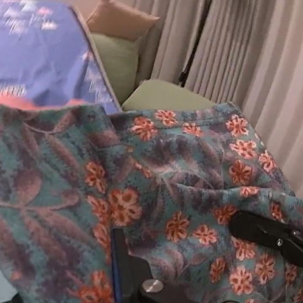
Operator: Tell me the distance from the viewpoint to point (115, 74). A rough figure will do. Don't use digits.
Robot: One hundred thirty-one centimetres.
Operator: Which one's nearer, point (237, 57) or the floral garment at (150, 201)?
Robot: The floral garment at (150, 201).
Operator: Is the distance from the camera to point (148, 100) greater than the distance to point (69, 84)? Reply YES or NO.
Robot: YES.
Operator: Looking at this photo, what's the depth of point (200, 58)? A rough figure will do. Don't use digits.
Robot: One hundred thirty-four centimetres.
